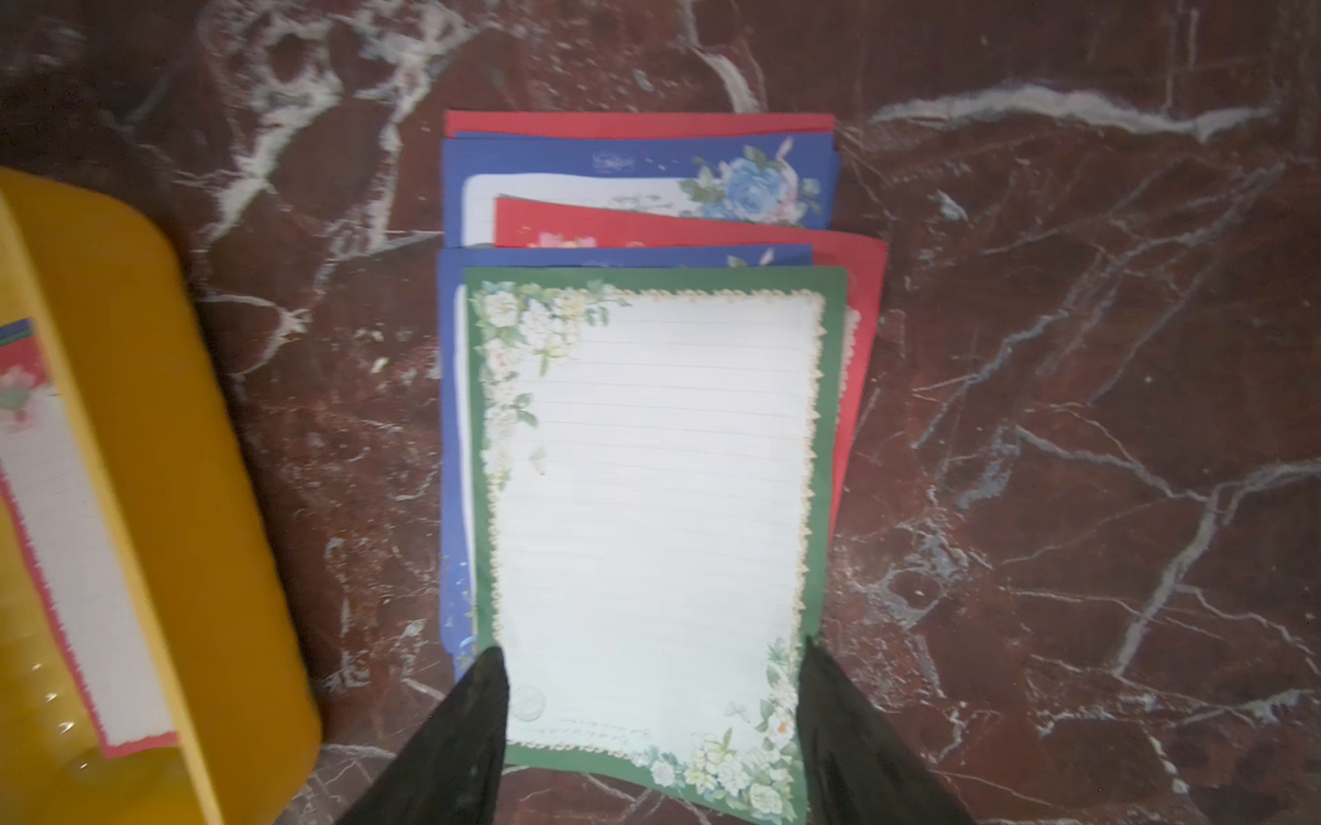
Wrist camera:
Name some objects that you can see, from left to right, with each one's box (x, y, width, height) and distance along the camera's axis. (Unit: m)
yellow plastic bin: [0, 170, 320, 655]; 0.203 m
blue floral paper sheet: [438, 245, 375, 433]; 0.249 m
blue floral paper sheet: [442, 133, 397, 115]; 0.190 m
green floral paper sheet: [466, 267, 380, 558]; 0.217 m

